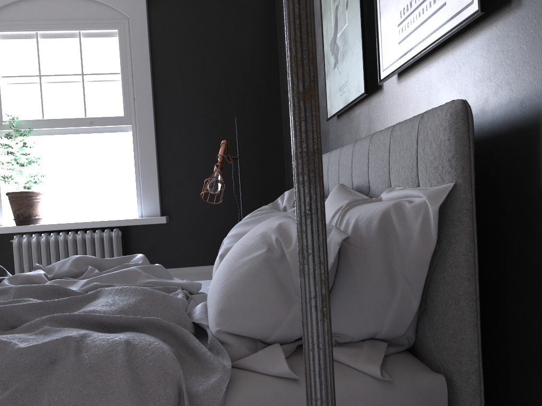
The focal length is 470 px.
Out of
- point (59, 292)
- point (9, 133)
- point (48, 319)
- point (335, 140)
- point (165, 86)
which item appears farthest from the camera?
point (165, 86)

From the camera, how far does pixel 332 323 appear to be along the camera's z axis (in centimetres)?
141

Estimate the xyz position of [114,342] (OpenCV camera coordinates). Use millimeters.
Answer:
(-435, 362, 1300)

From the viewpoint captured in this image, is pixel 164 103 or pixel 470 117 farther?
pixel 164 103

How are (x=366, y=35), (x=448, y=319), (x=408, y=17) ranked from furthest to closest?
1. (x=366, y=35)
2. (x=408, y=17)
3. (x=448, y=319)

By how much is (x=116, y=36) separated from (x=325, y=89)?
3.03 meters

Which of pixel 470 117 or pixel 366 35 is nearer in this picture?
pixel 470 117

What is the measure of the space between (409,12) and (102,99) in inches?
159

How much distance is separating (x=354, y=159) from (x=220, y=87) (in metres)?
3.47

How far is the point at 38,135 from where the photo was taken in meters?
4.93

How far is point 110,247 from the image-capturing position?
4.83 meters

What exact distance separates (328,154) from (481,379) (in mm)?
1575

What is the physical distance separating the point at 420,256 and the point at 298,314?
39 cm

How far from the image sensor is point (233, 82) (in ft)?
17.1

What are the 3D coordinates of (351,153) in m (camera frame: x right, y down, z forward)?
(0.36, -0.27, 2.11)

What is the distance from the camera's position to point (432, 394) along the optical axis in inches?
48.8

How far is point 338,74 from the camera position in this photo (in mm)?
2644

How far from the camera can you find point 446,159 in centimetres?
125

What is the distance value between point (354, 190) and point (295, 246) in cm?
58

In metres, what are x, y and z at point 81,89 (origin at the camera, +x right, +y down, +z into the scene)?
(-2.00, -1.30, 4.94)

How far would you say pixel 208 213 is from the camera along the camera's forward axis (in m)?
5.21

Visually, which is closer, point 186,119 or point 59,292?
point 59,292

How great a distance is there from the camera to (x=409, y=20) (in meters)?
1.67
